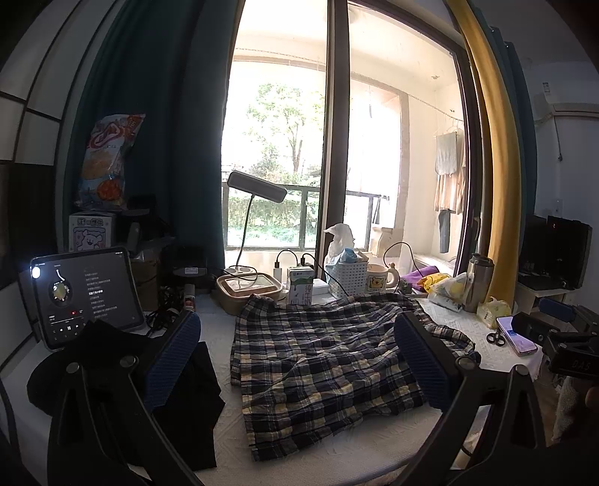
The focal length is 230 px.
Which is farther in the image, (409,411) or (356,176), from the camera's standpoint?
(356,176)

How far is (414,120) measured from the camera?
205.0 centimetres

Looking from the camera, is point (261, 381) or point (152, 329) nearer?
point (261, 381)

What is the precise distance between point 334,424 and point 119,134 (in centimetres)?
80.8

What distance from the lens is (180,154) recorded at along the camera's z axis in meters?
0.507

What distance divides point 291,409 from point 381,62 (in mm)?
2986

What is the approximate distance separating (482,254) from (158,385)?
3.741ft

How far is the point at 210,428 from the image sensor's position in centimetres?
21.1

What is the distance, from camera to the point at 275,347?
1.358 ft

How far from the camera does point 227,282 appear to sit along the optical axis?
565 mm

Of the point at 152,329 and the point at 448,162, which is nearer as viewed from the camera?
the point at 152,329

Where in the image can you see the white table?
(331, 460)

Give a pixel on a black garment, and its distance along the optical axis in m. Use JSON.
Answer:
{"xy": [187, 404], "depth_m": 0.233}

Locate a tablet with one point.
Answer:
[84, 295]

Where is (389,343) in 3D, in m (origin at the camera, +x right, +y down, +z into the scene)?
(0.180, 0.184, 0.390)

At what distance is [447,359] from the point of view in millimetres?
67

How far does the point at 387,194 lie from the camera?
2386mm

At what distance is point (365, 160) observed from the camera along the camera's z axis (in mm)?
2272

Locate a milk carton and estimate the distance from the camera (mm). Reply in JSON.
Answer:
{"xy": [300, 286], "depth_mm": 597}

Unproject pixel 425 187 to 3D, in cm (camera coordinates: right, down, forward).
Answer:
(140.5, -65.6, 213.7)

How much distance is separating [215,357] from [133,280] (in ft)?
0.799

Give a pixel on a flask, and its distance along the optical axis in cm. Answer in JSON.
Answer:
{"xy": [477, 282], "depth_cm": 50.2}
